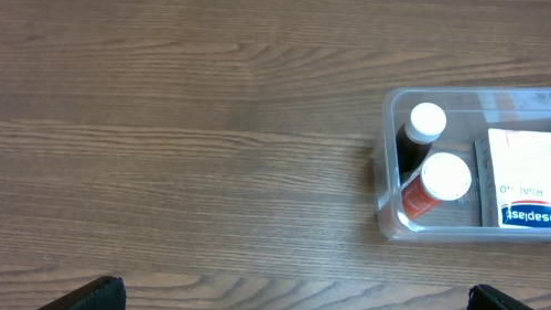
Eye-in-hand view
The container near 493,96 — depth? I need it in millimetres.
318 millimetres
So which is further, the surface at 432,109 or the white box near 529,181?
the white box near 529,181
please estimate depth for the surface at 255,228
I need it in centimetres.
37.4 centimetres
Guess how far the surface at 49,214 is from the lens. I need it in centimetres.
38.7 centimetres
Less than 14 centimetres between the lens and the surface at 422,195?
no
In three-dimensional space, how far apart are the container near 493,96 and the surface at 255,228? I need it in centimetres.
26.2 centimetres
